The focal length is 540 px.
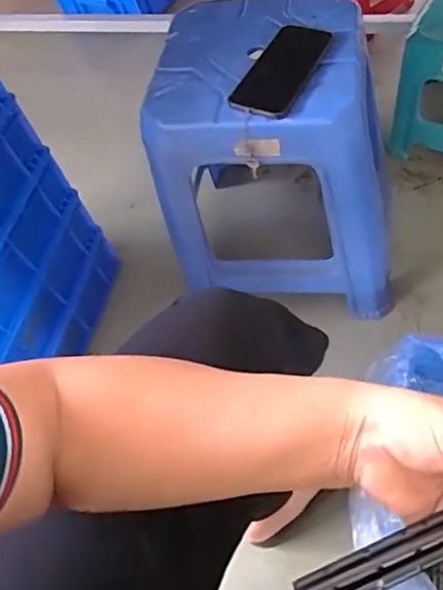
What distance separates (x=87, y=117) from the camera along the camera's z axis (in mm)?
1178

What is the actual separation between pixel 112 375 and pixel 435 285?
2.256 ft

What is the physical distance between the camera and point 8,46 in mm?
1295

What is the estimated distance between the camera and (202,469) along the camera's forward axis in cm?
36.6

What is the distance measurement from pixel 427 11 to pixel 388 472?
2.674ft

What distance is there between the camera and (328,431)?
346mm

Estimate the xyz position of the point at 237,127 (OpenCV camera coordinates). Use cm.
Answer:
(1.8, -19.8, 60.8)

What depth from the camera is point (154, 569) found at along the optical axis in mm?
450

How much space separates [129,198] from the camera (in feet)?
3.73

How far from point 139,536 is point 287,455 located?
15.7cm

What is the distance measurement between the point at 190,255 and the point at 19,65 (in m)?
0.77

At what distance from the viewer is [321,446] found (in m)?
0.35

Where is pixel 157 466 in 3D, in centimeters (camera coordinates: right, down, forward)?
(-3.5, 9.8, 36.9)

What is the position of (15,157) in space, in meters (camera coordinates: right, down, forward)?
(-0.282, -0.200, 0.782)

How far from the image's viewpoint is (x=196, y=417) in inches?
14.30

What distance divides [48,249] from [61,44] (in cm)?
74.3

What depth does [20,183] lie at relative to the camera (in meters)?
0.80

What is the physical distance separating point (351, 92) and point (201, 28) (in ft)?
0.85
